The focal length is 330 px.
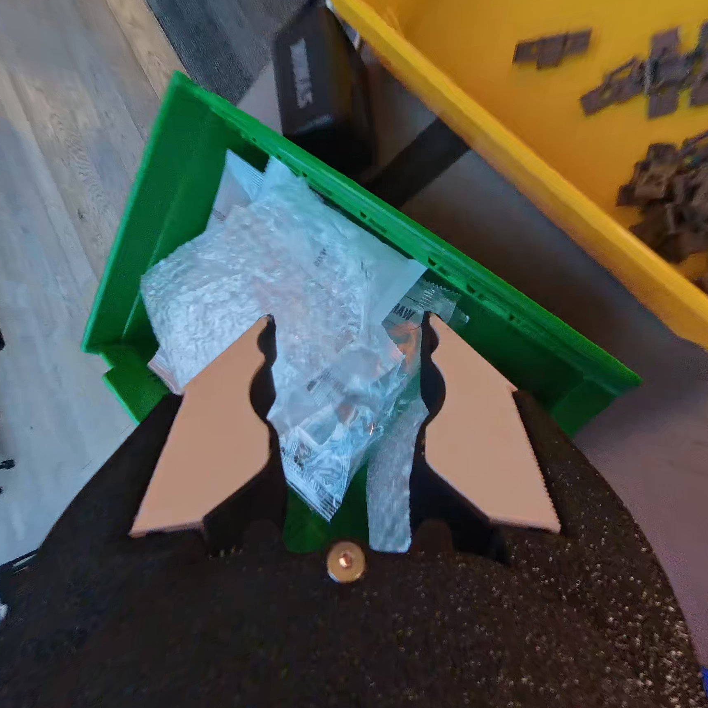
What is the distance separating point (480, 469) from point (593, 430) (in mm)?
177

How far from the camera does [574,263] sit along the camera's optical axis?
198mm

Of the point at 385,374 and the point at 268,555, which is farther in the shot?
the point at 385,374

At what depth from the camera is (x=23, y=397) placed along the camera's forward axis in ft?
6.841

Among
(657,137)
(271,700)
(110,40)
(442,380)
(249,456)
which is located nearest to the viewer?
(271,700)

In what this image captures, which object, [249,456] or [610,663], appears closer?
[610,663]

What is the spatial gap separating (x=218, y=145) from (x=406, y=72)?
14.1 centimetres

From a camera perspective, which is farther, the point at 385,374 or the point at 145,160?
the point at 145,160

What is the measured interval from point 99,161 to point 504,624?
2147mm

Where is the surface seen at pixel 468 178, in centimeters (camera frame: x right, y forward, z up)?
(7.8, 22.1, 11.8)

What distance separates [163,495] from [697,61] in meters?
0.285

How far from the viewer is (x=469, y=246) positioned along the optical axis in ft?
0.736

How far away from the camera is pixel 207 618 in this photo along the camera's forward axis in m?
0.046

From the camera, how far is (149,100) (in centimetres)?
137.2

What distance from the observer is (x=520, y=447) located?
7.6 centimetres

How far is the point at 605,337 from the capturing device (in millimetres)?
194

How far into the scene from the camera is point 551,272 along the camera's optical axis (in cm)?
20.4

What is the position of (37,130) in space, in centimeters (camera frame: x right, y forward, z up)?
(-170.4, 179.6, 120.5)

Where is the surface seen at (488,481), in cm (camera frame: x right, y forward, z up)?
(2.8, 6.9, -2.7)

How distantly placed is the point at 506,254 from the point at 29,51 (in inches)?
112.43

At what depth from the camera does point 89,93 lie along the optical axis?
155.7cm

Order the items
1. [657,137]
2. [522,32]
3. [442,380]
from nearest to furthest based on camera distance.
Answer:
[442,380]
[657,137]
[522,32]
